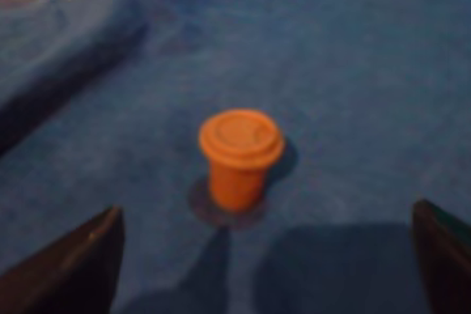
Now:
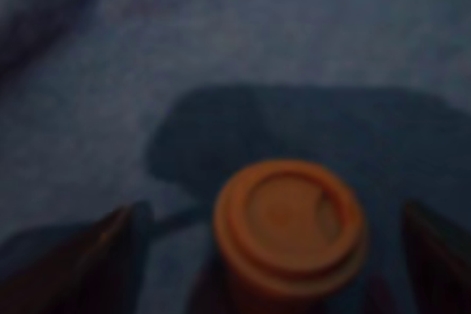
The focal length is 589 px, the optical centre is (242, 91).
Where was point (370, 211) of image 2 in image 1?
[302, 156]
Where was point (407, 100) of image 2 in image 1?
[337, 100]
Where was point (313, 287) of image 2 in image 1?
[247, 163]
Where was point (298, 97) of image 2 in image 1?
[266, 97]
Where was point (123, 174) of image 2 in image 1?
[153, 132]
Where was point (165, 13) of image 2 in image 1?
[186, 50]
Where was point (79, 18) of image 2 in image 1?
[132, 52]
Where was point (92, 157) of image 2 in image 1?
[136, 123]
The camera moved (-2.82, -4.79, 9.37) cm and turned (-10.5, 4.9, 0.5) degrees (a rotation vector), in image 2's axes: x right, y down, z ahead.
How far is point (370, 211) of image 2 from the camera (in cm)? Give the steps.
In image 1: (302, 156)
Lens distortion: small
With the camera's turn undone = (302, 156) rotated by (10.5, -4.9, -0.5) degrees = (251, 47)
Disparity in y = 47 - 211 = -164 px
Pixels from centre = 47 - 91 = -44 px
Depth = (focal length * move down - pixels from centre * move ahead) / disparity = (589 * (-4.79) - (-44) * 9.37) / (-164) = (-2821.31 - (-412.28)) / (-164) = -2409.03 / (-164) = 14.7 cm
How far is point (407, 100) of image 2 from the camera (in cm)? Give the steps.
In image 1: (337, 100)
Lens distortion: small
With the camera's turn undone = (337, 100) rotated by (10.5, -4.9, -0.5) degrees = (286, -9)
Disparity in x = 286 - 407 = -121 px
Pixels from centre = 286 - 242 = 44 px
Depth = (focal length * move right - pixels from centre * move ahead) / disparity = (589 * (-2.82) - 44 * 9.37) / (-121) = (-1660.98 - 412.28) / (-121) = -2073.26 / (-121) = 17.1 cm
